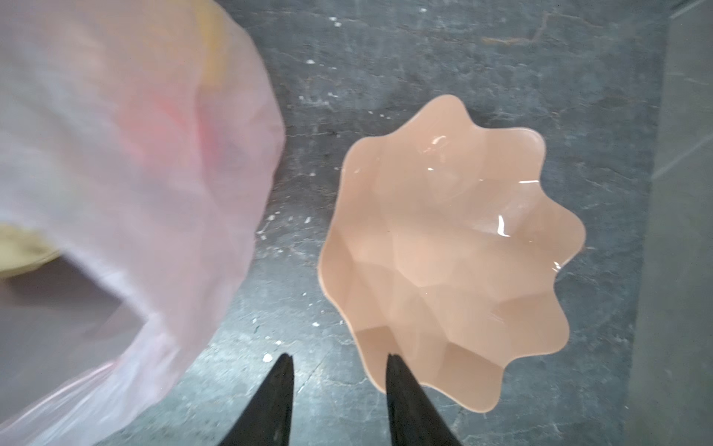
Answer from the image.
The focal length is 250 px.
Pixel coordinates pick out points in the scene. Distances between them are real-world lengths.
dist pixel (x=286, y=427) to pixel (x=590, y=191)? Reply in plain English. Measured in 3D, the distance from pixel (x=286, y=427) to pixel (x=590, y=191) is 440 millimeters.
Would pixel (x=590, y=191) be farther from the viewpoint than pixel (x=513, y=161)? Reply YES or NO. YES
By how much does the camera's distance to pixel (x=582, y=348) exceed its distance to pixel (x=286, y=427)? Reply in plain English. The additional distance from the camera to pixel (x=582, y=348), beyond pixel (x=286, y=427), is 243 millimeters.
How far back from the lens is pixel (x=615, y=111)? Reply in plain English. Pixel (x=615, y=111) sits 341 millimeters from the camera.
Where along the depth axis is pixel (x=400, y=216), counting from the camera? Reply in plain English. The image puts pixel (x=400, y=216) at a depth of 272 millimeters.
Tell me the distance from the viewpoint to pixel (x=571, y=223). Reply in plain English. Relative to the camera, pixel (x=571, y=223) sits at a depth of 241 millimeters.
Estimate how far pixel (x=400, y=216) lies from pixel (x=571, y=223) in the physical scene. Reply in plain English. Pixel (x=571, y=223) and pixel (x=400, y=216) sit about 162 millimeters from each other.
